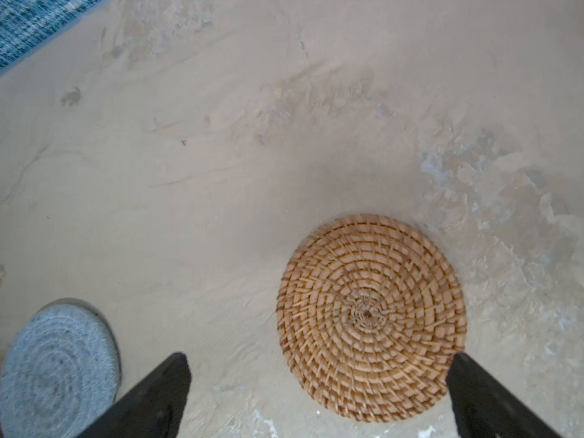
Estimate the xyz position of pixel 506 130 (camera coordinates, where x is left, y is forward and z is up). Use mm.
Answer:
(-123, 144, 47)

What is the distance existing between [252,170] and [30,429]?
24.1 cm

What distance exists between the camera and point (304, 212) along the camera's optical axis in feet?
0.584

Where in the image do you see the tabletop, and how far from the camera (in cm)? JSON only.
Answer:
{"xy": [229, 146], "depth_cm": 20.3}

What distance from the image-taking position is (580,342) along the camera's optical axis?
12.2cm

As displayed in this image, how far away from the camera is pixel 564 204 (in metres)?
0.131

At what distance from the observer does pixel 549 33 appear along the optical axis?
0.470 feet

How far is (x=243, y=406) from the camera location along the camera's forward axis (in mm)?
174

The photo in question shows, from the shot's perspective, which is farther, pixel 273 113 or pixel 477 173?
pixel 273 113

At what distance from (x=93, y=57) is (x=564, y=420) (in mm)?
409

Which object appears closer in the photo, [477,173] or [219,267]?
[477,173]

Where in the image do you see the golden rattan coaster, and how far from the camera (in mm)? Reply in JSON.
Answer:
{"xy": [372, 314], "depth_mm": 153}

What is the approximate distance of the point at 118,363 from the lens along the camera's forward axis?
208mm

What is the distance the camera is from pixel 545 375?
12.5 cm

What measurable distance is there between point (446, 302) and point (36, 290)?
310 millimetres

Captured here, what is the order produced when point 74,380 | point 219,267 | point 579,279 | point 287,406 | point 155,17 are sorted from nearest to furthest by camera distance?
point 579,279 → point 287,406 → point 219,267 → point 74,380 → point 155,17

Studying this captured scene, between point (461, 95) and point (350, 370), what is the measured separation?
166 mm

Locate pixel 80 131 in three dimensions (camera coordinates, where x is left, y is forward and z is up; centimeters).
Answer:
(18.0, 25.4, 7.1)

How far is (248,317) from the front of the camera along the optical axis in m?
0.180
